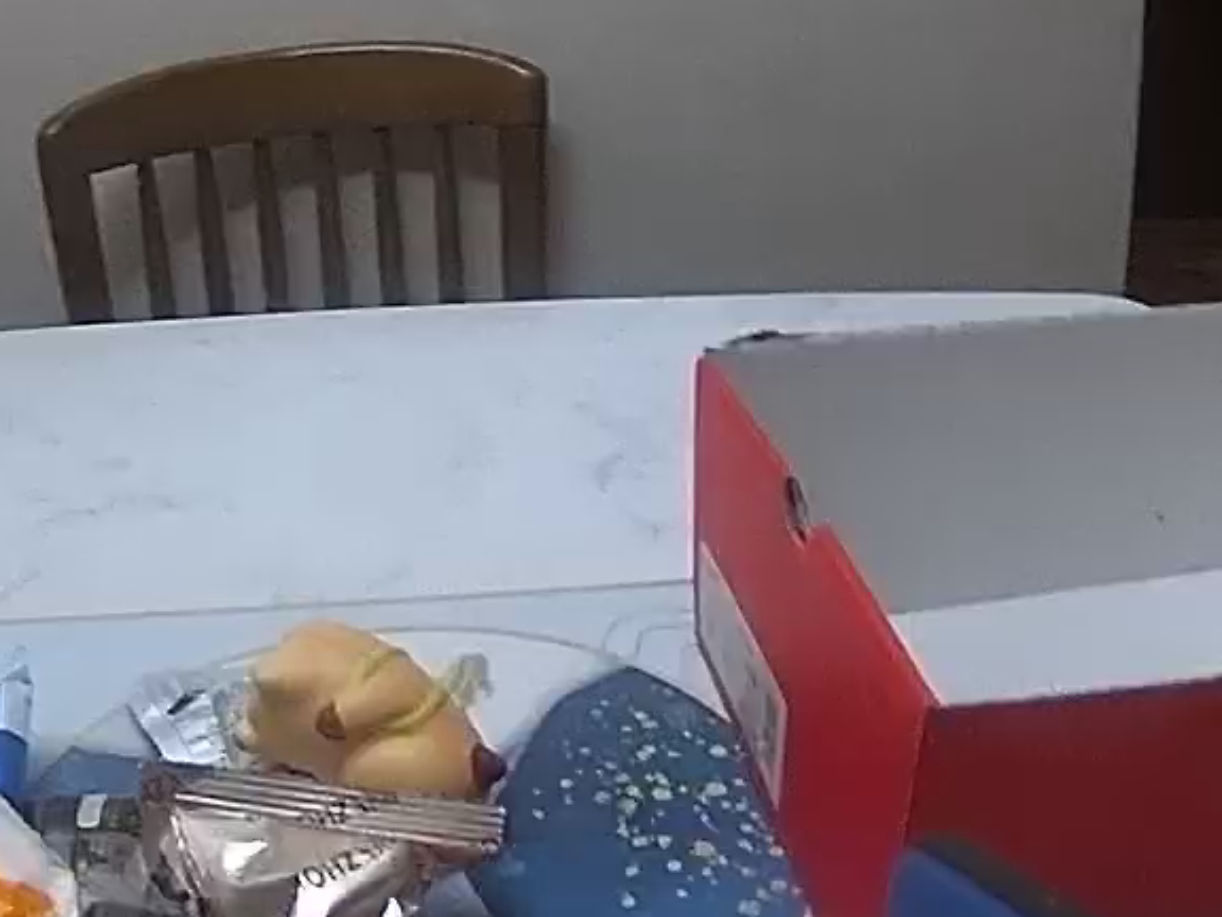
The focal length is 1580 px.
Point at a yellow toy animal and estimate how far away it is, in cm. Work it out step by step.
Location: (355, 699)
Edge pixels: (246, 683), (480, 735)
Apparent size = sqrt((480 - 246)^2 + (735 - 683)^2) = 240 px
Actual size: about 6.8 cm
Depth = focal length * actual size / apparent size = 1580 * 6.8 / 240 = 44.8 cm
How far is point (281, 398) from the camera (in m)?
0.76
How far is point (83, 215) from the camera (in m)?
1.32
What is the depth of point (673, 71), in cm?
140.3
